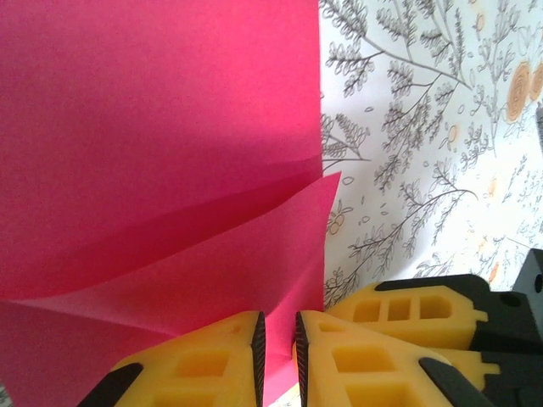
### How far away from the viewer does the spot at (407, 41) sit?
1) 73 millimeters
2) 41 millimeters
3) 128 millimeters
3

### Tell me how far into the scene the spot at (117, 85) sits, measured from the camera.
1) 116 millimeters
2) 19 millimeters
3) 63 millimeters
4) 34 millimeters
3

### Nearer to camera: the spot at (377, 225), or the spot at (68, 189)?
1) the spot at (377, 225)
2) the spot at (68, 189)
2

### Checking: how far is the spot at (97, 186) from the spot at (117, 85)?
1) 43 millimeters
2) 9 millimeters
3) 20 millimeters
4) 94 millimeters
3

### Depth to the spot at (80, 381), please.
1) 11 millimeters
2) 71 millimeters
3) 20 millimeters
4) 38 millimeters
2

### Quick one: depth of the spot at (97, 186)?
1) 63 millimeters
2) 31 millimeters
1

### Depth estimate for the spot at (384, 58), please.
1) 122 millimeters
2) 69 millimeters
1

